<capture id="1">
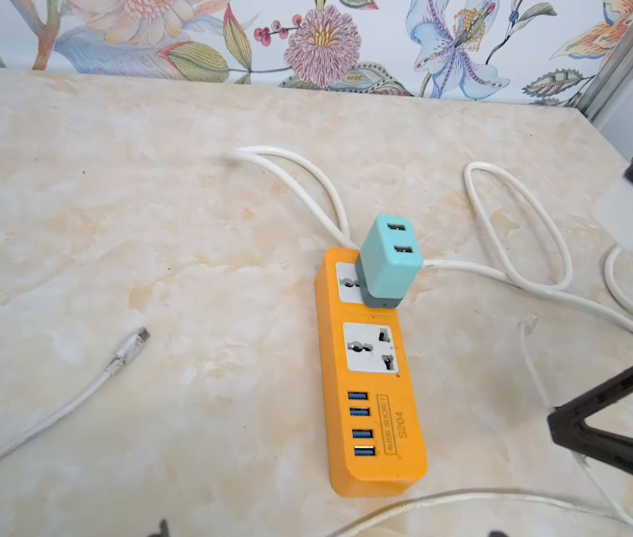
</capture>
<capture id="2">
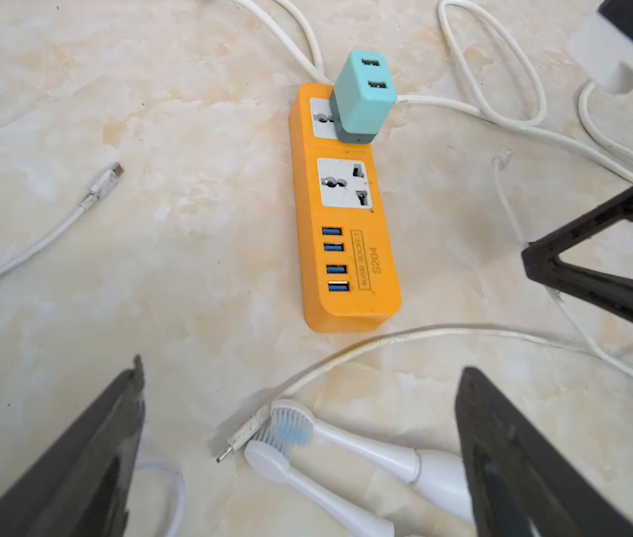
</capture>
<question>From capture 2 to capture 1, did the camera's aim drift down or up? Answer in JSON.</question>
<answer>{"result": "up"}</answer>
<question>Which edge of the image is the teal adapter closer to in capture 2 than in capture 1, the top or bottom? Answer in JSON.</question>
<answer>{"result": "top"}</answer>
